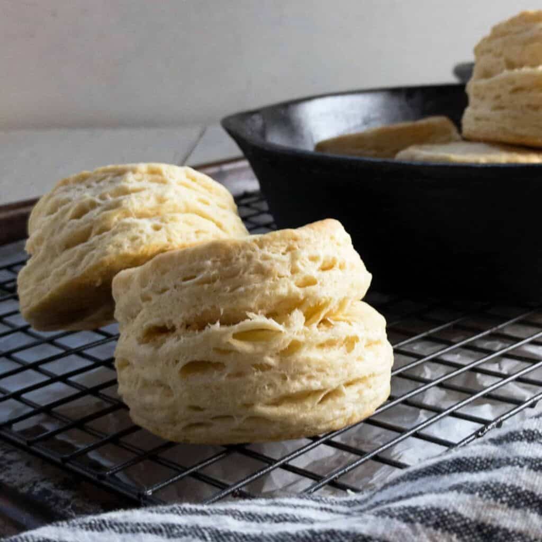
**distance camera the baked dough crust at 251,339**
~31.4 cm

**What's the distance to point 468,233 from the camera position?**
~40.1 cm

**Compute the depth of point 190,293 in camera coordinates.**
~31.4 cm

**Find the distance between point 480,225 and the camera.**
~39.7 cm

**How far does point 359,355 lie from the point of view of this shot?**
~32.4 cm

